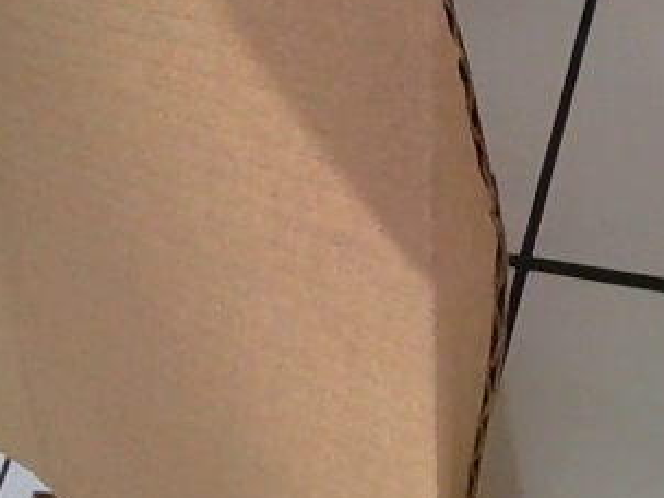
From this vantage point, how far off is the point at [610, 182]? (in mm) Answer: 228 millimeters
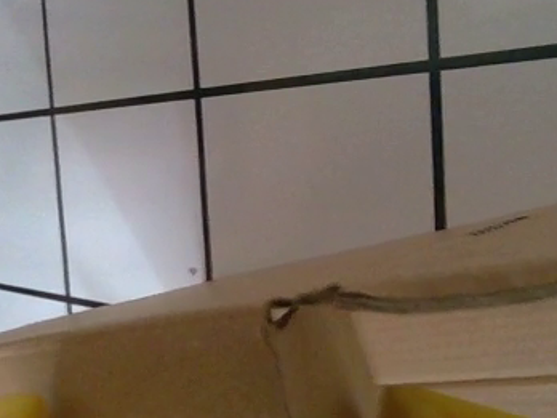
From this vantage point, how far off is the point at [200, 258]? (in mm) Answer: 273 millimeters
